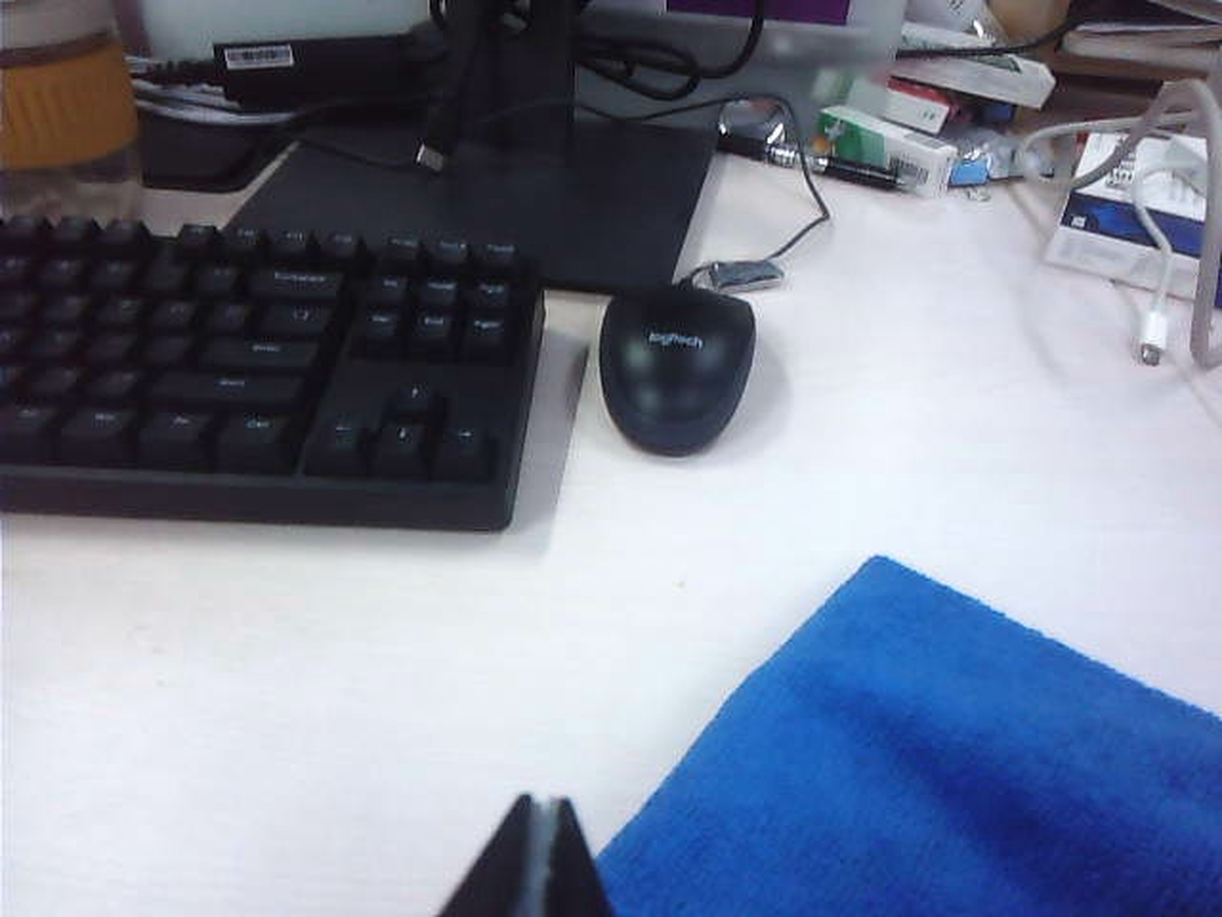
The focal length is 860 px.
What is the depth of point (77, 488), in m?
0.27
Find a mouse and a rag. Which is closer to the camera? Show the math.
Mouse: at (676, 367), depth ≈ 31.8 cm
Rag: at (934, 767), depth ≈ 19.9 cm
Depths: 19.9 < 31.8
Closer: rag
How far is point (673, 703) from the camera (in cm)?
24.2
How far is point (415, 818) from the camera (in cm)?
21.4
